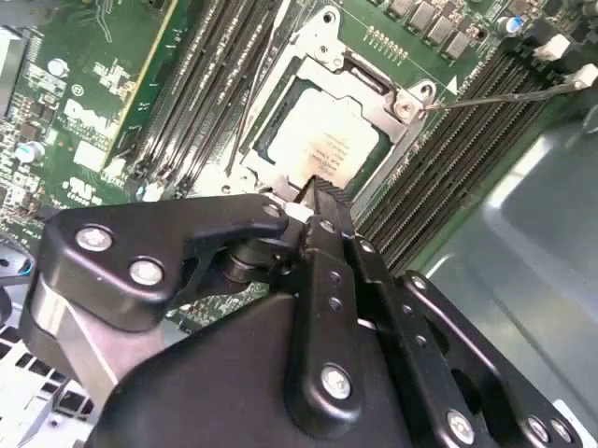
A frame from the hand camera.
- Does the single socket at 403,105 lie beyond 100 millimetres of the camera?
- Yes
- Which one is less deep in the scene, the surface at 336,179 or the surface at 351,242?
- The surface at 351,242
- how far between the surface at 80,100 and the surface at 286,259
No need to be exact.
- 136 millimetres
